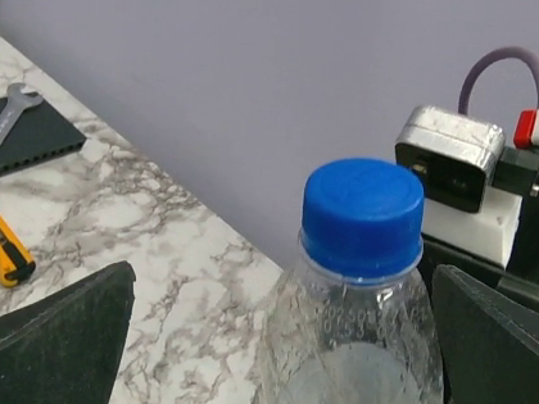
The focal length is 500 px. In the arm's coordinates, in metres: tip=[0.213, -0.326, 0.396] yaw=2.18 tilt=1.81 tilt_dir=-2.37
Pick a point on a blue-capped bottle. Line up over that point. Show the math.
Blue-capped bottle: pixel (349, 353)
Going straight down, the gripper lands at: (281, 276)
Gap right in the picture ≈ 0.020 m
Gap up in the picture ≈ -0.022 m
Picture right, in the arm's axes = (cos(yaw), sin(yaw)) = (cos(2.18), sin(2.18)) = (-0.572, 0.820)
Picture up, in the arm's axes = (-sin(yaw), cos(yaw)) = (-0.820, -0.572)
Move = gap right * picture right + gap up * picture up = 0.020 * (-0.572, 0.820) + (-0.022) * (-0.820, -0.572) = (0.007, 0.029) m
Goal = tip + move = (0.213, -0.326) + (0.007, 0.029) = (0.220, -0.297) m
Distance to move = sqrt(0.007^2 + 0.029^2) = 0.030 m
Lined up before moving (within 0.02 m)? 0.030 >= 0.02, so no
